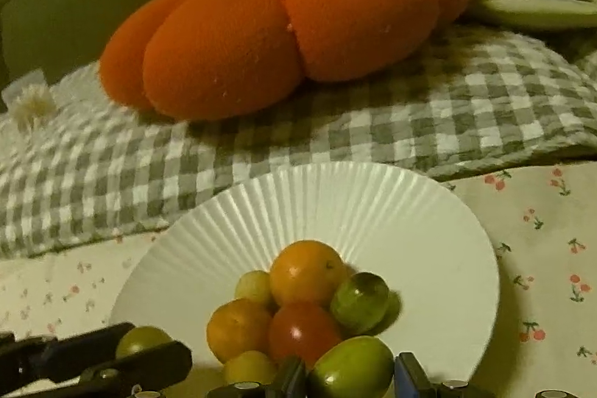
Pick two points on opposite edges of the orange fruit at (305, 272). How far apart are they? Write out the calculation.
True span ≈ 4.2 cm
Edges: (269, 273), (348, 272)
Span in pixels = sqrt((348 - 269)^2 + (273 - 272)^2) = 79 px
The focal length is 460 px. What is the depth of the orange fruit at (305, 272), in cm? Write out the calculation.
Distance from the camera = focal length * true span / span in pixels = 460 * 4.2 / 79 = 24.5 cm
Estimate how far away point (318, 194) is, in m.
0.286
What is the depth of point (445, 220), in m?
0.236
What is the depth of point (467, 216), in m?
0.228
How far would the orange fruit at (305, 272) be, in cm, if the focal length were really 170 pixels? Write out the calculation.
Distance from the camera = focal length * true span / span in pixels = 170 * 4.2 / 79 = 9.0 cm
